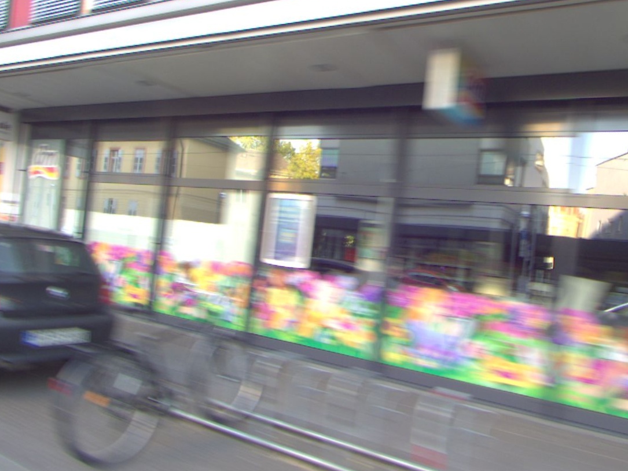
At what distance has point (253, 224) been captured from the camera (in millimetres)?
8256

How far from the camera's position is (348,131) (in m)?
7.41

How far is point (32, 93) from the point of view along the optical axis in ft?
33.4

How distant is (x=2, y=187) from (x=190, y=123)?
5.51 metres

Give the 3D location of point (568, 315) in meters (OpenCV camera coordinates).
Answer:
(2.57, 0.77, 5.51)

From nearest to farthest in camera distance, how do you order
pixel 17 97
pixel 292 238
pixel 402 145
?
1. pixel 402 145
2. pixel 292 238
3. pixel 17 97

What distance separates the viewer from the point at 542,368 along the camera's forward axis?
5.63 m

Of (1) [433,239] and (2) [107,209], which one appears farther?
(1) [433,239]

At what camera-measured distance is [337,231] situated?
18207 mm

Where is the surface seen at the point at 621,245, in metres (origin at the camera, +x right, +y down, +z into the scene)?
(10.48, 0.29, 18.43)

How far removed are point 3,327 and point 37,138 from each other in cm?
791

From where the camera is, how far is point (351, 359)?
23.1ft

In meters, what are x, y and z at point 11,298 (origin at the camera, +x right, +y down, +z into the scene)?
(-2.48, 0.51, 5.03)

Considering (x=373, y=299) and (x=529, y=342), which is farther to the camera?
(x=373, y=299)

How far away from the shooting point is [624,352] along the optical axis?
5.18 metres

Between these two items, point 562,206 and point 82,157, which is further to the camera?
point 82,157

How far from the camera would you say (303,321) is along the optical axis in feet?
24.8

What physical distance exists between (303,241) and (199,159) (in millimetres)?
4896

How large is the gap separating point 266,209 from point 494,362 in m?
3.78

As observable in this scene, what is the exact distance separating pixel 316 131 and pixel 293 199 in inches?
36.6

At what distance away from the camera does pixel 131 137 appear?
397 inches

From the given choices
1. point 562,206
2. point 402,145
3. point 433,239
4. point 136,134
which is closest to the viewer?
point 562,206

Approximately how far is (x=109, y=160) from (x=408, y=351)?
312 inches
